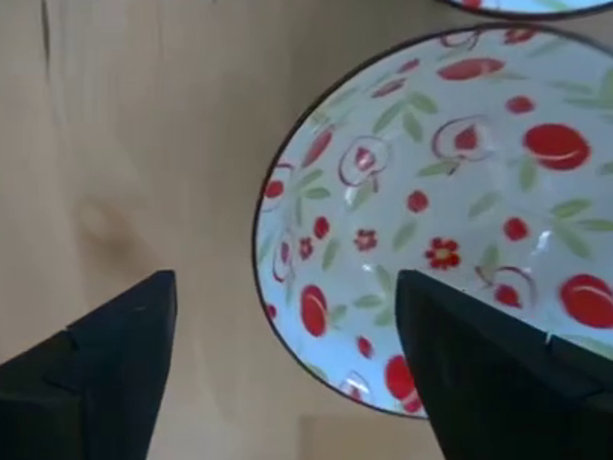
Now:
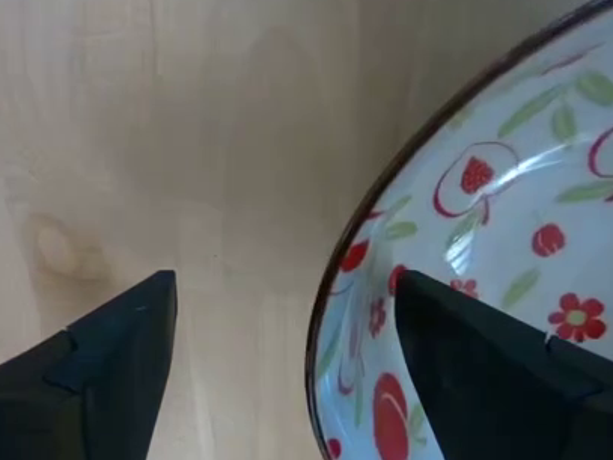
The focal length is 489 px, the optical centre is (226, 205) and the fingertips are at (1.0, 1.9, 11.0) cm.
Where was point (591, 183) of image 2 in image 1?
[437, 163]
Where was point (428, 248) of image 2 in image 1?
[340, 206]
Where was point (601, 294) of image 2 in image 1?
[455, 237]
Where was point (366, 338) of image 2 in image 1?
[297, 257]
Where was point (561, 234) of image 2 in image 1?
[424, 197]
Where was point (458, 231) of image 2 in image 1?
[359, 196]
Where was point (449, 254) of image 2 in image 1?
[355, 211]
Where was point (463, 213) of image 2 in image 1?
[360, 184]
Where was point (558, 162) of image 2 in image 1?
[414, 149]
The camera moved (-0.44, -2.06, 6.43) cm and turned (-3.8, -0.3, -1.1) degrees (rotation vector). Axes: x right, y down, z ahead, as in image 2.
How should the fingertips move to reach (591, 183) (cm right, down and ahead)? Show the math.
Same point in image 1: (437, 163)
Lens distortion: small
Corrected for the turn = (437, 163) rotated by (3.8, 0.3, 1.1) degrees = (443, 134)
Shift in x = 443 - 591 = -148 px
Pixels from centre = 443 - 226 = 217 px
Depth = (focal length * move right - pixels from centre * move ahead) / shift = (489 * (-0.44) - 217 * 6.43) / (-148) = (-215.16 - 1395.31) / (-148) = -1610.47 / (-148) = 10.9 cm
Right of the camera ~ 8.3 cm
Down from the camera ~ -0.5 cm
From the fingertips = (right, down, depth) - fingertips = (8.3, -0.5, 10.9) - (1.0, 1.9, 11.0) = (7.3, -2.4, -0.1) cm
Between the fingers? no
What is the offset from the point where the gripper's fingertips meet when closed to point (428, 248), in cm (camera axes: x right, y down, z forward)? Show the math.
Same point in image 1: (340, 206)
Lens distortion: small
Corrected for the turn = (340, 206) rotated by (3.8, 0.3, 1.1) degrees = (343, 176)
Shift in x = 343 - 428 = -85 px
Pixels from centre = 343 - 226 = 117 px
Depth = (focal length * move right - pixels from centre * move ahead) / shift = (489 * (-0.44) - 117 * 6.43) / (-85) = (-215.16 - 752.31) / (-85) = -967.47 / (-85) = 11.4 cm
Right of the camera = (x - centre x) * depth / focal length = (428 - 226) * 11.4 / 489 = 4.7 cm
Down from the camera = (y - centre y) * depth / focal length = (248 - 205) * 11.4 / 489 = 1.0 cm
From the fingertips = (right, down, depth) - fingertips = (4.7, 1.0, 11.4) - (1.0, 1.9, 11.0) = (3.7, -0.9, 0.4) cm
Between the fingers? maybe
